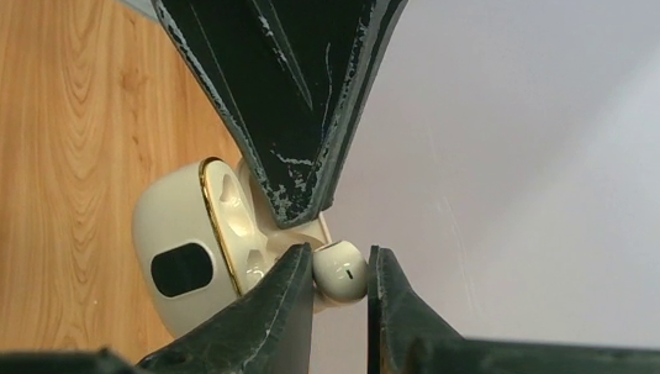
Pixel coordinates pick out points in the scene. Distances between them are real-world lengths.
spatial distance pixel (506, 200) to pixel (515, 217) = 23 mm
spatial distance pixel (70, 68) to pixel (160, 53) = 139 mm
spatial distance pixel (137, 295) to pixel (363, 125) = 382 mm
nearer the camera, pixel (506, 200) or pixel (341, 293) = pixel (341, 293)
